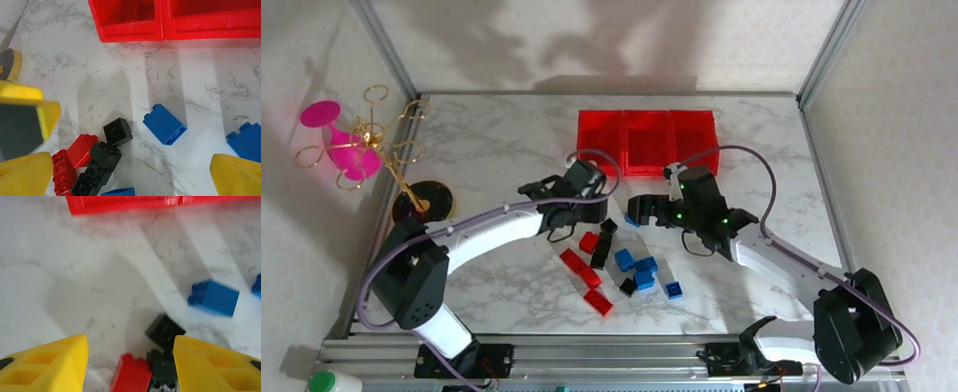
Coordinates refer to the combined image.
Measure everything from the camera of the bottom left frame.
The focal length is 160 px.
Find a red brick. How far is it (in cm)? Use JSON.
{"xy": [130, 375], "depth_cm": 15.7}
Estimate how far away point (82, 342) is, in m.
0.09
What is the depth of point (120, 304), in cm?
19.2
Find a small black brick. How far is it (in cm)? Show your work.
Position in the image: (165, 330)
Edges: (157, 344), (173, 322)
Size in pixels = sqrt((173 - 157)**2 + (344 - 322)**2) = 27 px
True size ~ 3.0 cm
Depth = focal length * true size / size in pixels = 160 * 3.0 / 27 = 17.8 cm
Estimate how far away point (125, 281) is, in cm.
19.5
